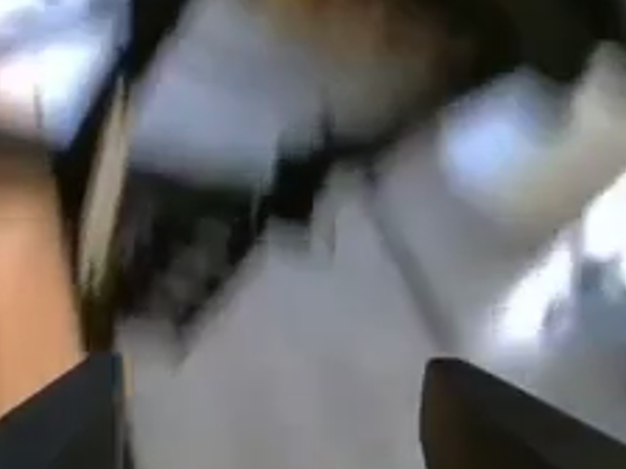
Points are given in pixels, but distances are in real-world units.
Query: how far the spot at <15, 166> from the spot at <118, 104>
Result: 11.8 cm
Query: Is the spot at <230, 227> more in the foreground than the spot at <15, 166>? (Y/N)
Result: N
Query: Measure the spot at <451, 205> to the spot at <230, 445>, straight line.
Result: 187.8 cm
Query: Depth reading at the spot at <118, 104>?
Result: 77.6 cm
Query: Which sits further from the lens, the spot at <423, 233> or the spot at <230, 445>?
Result: the spot at <423, 233>
Query: The spot at <451, 205> is further than the spot at <6, 369> by how much?
Result: 296.0 cm
Query: What is the Euclidean distance between the spot at <6, 369> and the spot at <230, 227>?
Result: 33.4 cm
